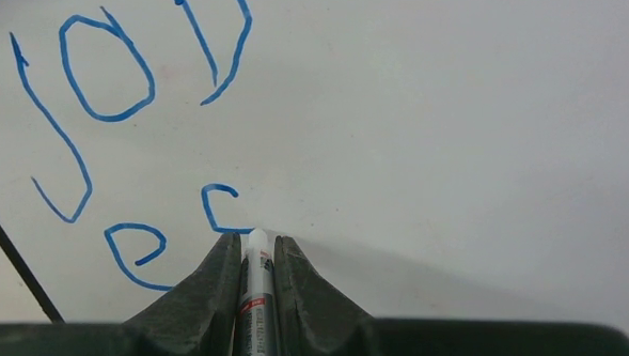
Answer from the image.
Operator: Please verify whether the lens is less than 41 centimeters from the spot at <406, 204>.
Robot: Yep.
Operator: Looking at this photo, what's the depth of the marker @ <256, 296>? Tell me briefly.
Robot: Roughly 10.9 centimeters from the viewpoint.
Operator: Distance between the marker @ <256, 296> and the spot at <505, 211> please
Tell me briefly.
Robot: About 11.4 centimeters apart.
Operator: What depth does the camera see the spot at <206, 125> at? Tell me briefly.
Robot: Looks like 17.3 centimeters.
